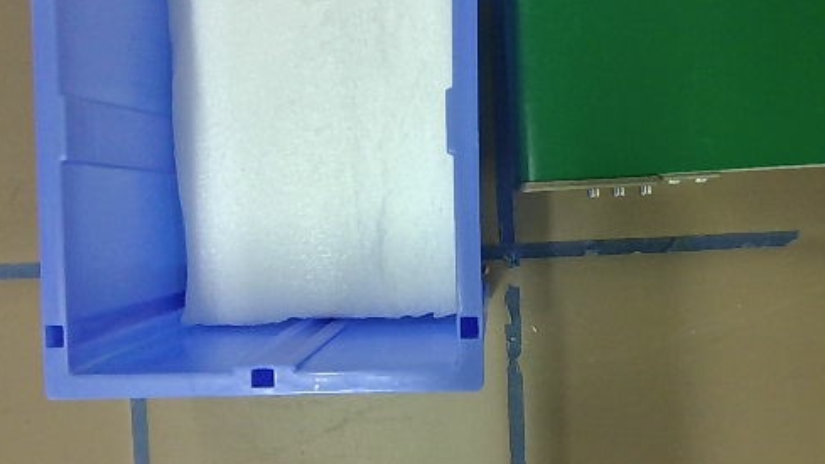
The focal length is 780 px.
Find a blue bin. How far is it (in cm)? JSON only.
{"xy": [113, 265], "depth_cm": 40.0}
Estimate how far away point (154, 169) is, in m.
0.440
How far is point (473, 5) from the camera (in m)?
0.355
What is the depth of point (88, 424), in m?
0.497
